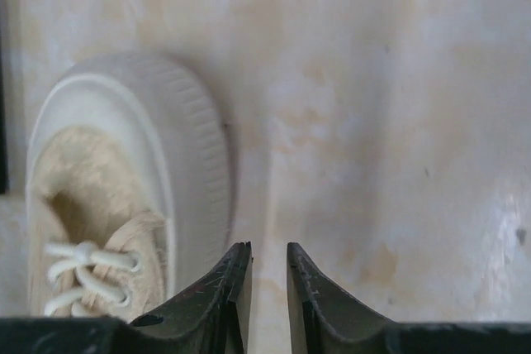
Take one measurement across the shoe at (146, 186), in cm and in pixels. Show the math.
Actual size ≈ 9.7 cm
Edge pixels: (26, 186), (229, 186)
Size in pixels = 229 - 26 = 203 px
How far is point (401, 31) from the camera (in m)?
0.147
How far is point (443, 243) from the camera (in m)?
0.154
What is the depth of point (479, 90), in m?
0.141
